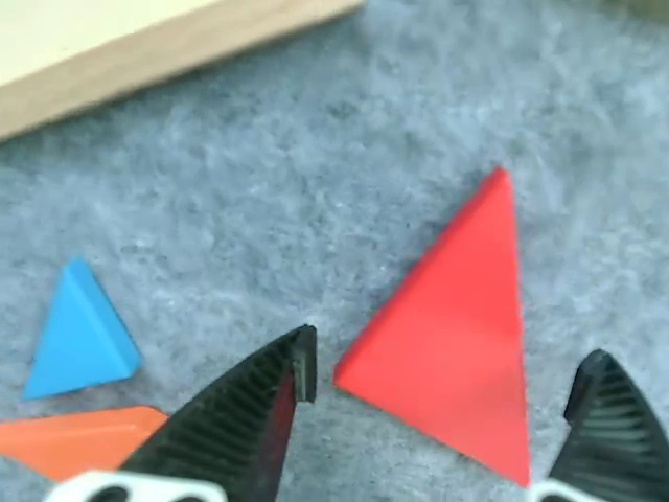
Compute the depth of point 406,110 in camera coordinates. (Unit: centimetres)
~10.3 cm
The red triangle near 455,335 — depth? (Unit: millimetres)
~113 mm
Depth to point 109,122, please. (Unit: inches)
~4.2 in
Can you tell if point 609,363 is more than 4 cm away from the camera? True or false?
True
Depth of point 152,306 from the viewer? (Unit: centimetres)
~12.4 cm
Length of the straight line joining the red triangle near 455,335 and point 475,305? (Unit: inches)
~0.3 in
